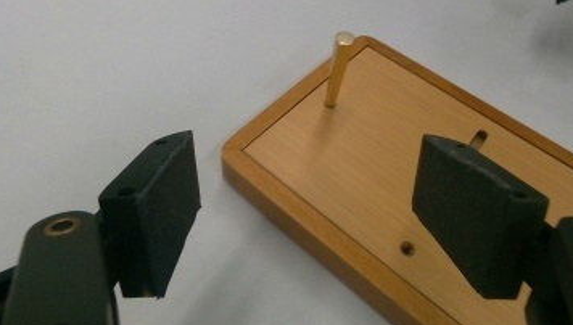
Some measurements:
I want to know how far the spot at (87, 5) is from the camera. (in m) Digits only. 0.227
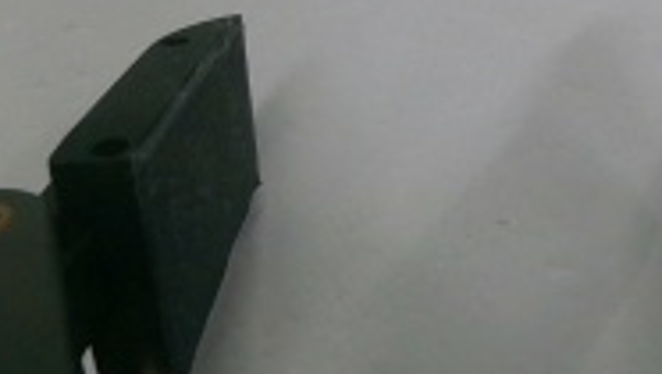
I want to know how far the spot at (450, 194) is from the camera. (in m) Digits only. 0.110
